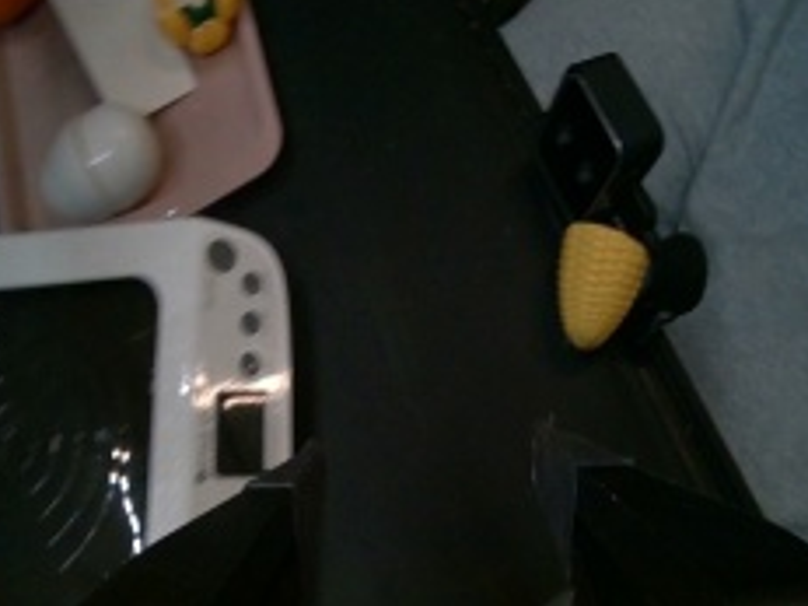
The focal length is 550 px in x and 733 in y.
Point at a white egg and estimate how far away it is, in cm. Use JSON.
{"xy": [99, 159], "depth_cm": 26.6}
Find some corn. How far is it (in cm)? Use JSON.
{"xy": [606, 281], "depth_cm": 24.1}
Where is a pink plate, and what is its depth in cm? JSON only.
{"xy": [197, 138], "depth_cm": 29.8}
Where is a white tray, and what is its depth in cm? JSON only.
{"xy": [57, 376], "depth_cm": 23.8}
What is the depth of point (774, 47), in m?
0.453
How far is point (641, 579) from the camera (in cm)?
8.8
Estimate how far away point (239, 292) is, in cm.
25.0
